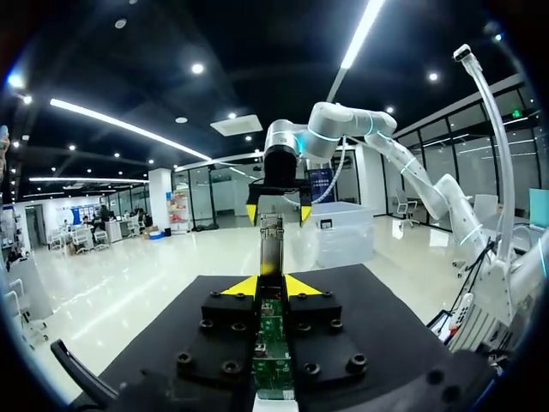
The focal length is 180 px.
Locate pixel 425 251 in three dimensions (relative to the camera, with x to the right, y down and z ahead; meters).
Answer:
(2.532, 0.719, 2.235)

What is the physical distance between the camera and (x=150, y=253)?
11.401 ft

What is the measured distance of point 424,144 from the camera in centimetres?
317.4

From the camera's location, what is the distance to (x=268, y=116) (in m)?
3.412

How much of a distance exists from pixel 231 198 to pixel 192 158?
191.6 centimetres

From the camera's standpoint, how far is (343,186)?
17.666ft

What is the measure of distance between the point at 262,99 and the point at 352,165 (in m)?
3.787

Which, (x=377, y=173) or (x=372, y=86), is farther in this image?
(x=377, y=173)

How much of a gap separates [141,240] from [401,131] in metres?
8.773

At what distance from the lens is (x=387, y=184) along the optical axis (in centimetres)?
505.6

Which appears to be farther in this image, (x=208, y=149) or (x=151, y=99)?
(x=208, y=149)

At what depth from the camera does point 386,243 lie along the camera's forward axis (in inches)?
119.06

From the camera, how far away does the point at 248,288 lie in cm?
10.0

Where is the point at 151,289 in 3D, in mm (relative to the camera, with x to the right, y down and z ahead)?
(-1728, 1119, 1875)

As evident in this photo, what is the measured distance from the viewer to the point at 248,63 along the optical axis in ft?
5.783

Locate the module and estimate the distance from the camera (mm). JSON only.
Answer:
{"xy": [272, 245], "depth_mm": 124}

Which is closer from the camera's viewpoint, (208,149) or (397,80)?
(397,80)

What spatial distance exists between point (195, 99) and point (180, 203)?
155.67 inches
